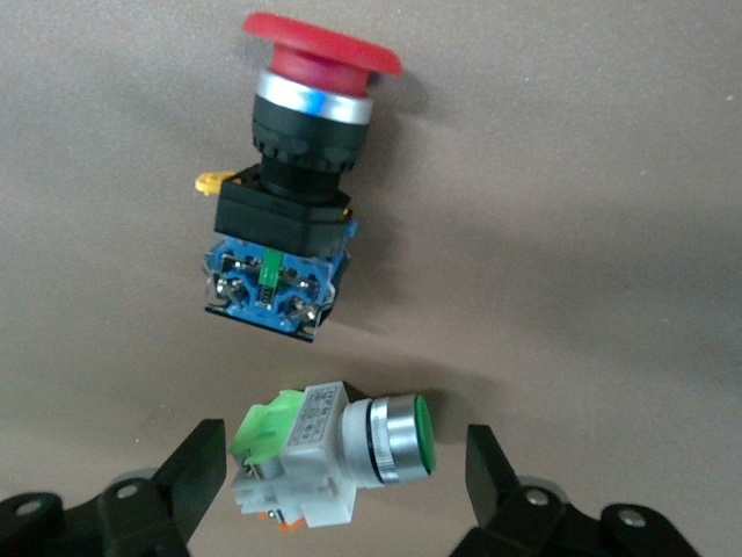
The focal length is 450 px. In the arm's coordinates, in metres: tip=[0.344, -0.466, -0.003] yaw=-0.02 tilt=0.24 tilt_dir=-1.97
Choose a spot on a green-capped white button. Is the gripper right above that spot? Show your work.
Green-capped white button: at (337, 450)
Where the gripper would land: (346, 453)
Error right in the image ≈ 0.002 m
Error up in the image ≈ 0.021 m
Image right, in the arm's axes = (cos(yaw), sin(yaw)) = (cos(-0.02), sin(-0.02)) = (1.000, -0.020)
Image up, in the arm's axes = (-sin(yaw), cos(yaw)) = (0.020, 1.000)
Move = error right × image right + error up × image up = 0.002 × (1.000, -0.020) + 0.021 × (0.020, 1.000) = (0.002, 0.021) m
Target = tip + move = (0.344, -0.466) + (0.002, 0.021) = (0.346, -0.445) m
Length of the move = √(0.002² + 0.021²) = 0.021 m
Lined up (within 0.02 m)? 0.021 ≥ 0.02, so no
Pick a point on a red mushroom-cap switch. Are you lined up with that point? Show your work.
Red mushroom-cap switch: at (291, 203)
Where the gripper would land: (346, 453)
Error right in the image ≈ -0.005 m
Error up in the image ≈ 0.094 m
Image right, in the arm's axes = (cos(yaw), sin(yaw)) = (cos(-0.02), sin(-0.02)) = (1.000, -0.020)
Image up, in the arm's axes = (-sin(yaw), cos(yaw)) = (0.020, 1.000)
Move = error right × image right + error up × image up = -0.005 × (1.000, -0.020) + 0.094 × (0.020, 1.000) = (-0.003, 0.094) m
Target = tip + move = (0.344, -0.466) + (-0.003, 0.094) = (0.341, -0.372) m
Length of the move = √((-0.003)² + 0.094²) = 0.094 m
Lined up (within 0.02 m)? 0.094 ≥ 0.02, so no
